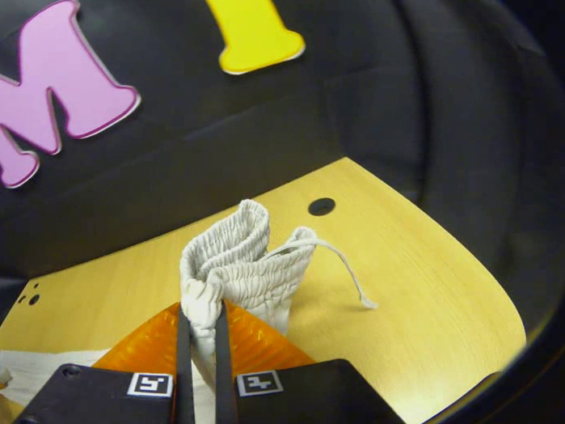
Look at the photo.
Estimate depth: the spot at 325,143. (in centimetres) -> Approx. 57.2 centimetres.
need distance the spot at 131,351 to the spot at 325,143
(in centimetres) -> Approx. 57.1 centimetres.
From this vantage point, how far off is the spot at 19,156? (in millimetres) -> Approx. 282 millimetres.
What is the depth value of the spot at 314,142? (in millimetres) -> Approx. 556 millimetres.
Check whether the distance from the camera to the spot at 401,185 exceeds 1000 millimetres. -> No.
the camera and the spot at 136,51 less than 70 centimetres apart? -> Yes.
